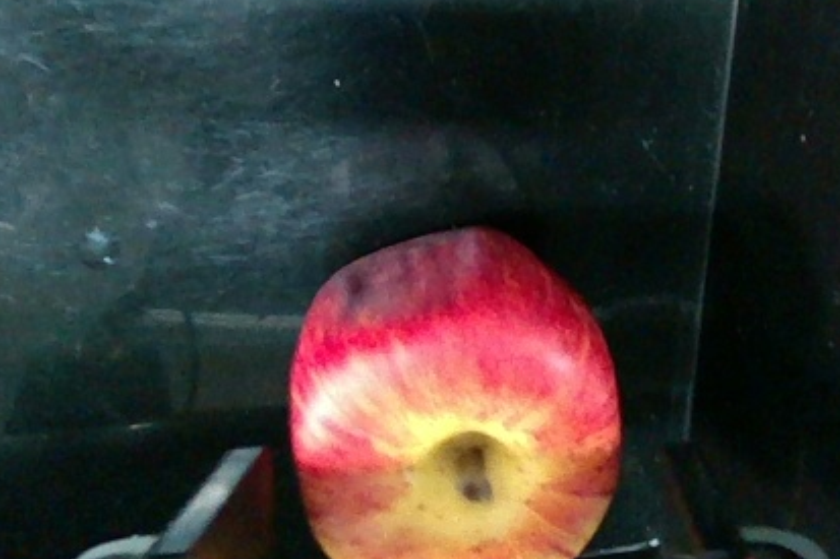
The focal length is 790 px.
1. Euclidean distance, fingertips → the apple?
roughly 3.2 cm
